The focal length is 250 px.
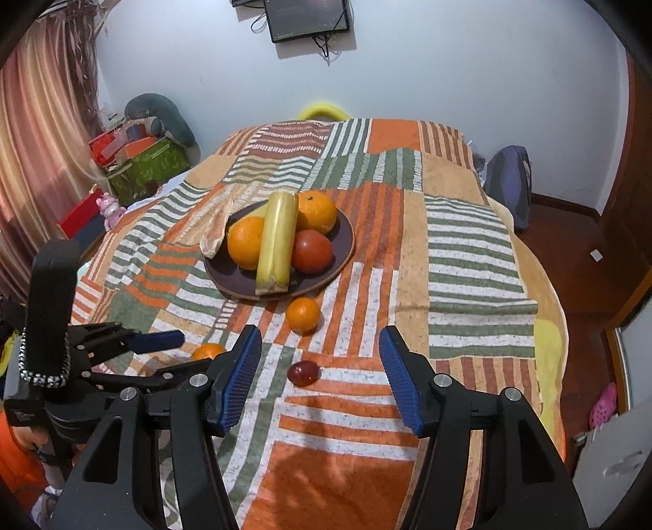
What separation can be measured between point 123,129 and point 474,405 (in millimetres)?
1987

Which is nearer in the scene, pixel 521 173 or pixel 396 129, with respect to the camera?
pixel 396 129

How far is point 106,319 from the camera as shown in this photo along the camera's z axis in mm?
274

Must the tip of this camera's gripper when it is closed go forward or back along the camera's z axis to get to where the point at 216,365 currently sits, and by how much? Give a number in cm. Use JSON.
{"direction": "back", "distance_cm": 4.7}

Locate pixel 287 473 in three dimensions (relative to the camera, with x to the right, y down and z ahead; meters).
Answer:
(-0.024, 0.159, 0.149)

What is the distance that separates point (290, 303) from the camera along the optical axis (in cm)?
26.3

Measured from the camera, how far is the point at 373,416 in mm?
173

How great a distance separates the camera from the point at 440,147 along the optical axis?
0.44m

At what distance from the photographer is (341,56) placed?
920mm

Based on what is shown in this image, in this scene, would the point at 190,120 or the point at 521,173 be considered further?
the point at 190,120

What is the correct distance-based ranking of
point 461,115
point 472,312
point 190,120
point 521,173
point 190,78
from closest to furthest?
point 472,312, point 521,173, point 461,115, point 190,78, point 190,120

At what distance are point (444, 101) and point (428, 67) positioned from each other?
0.20 m

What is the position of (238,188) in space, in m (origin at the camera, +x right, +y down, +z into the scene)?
(-0.159, -0.162, 0.467)

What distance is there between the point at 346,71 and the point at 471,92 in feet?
2.16

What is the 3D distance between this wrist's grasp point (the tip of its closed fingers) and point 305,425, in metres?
0.10

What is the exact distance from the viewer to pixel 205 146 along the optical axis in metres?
1.44

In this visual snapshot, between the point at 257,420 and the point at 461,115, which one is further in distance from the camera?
the point at 461,115

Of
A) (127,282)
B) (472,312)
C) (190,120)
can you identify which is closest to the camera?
(472,312)

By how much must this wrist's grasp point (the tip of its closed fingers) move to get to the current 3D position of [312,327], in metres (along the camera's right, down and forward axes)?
(-0.007, 0.017, 0.102)

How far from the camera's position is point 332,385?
7.92 inches

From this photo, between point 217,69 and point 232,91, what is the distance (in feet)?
0.62

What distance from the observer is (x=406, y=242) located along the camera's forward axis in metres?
0.30

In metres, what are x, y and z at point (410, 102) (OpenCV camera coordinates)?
(0.472, -0.865, 1.028)

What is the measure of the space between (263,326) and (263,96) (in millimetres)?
1398

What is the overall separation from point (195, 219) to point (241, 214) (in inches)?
3.93

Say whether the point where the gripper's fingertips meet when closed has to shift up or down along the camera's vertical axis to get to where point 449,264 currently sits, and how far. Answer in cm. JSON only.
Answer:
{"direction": "up", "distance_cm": 4.3}

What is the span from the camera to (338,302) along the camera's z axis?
25.6 cm
